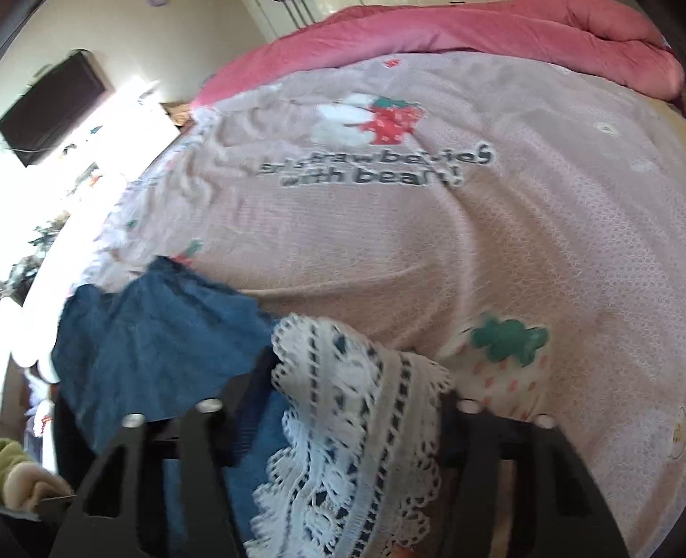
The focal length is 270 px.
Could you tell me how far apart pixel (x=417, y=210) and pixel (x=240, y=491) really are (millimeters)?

196 mm

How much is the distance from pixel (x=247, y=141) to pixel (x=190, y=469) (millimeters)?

448 mm

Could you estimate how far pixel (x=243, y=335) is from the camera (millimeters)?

140 mm

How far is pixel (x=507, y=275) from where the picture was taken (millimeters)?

124 mm

